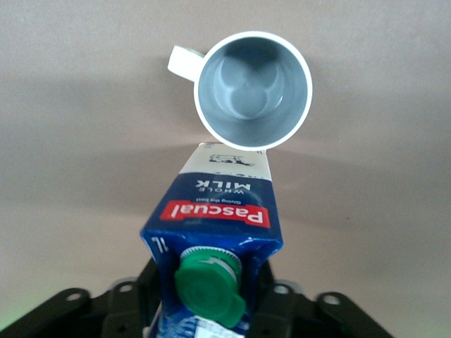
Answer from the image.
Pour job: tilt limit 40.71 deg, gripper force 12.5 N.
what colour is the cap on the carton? The cap is green.
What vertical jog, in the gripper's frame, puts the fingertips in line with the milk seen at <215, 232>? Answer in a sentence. Offset is 3.9 cm up.
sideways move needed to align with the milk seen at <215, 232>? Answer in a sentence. It's 0.5 cm to the right.
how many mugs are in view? just one
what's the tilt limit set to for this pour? 40.71 deg
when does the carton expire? can't tell from the photo
